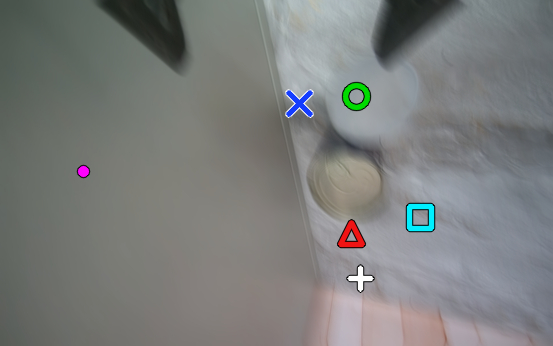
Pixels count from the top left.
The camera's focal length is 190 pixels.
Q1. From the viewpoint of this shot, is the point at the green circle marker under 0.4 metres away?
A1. Yes.

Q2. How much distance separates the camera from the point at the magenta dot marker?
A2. 0.091 metres.

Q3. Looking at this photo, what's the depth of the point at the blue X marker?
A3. 0.285 metres.

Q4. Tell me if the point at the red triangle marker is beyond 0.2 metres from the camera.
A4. Yes.

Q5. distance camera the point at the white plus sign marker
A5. 0.393 metres.

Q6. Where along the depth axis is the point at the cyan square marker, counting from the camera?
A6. 0.292 metres.

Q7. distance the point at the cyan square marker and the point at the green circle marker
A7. 0.225 metres.

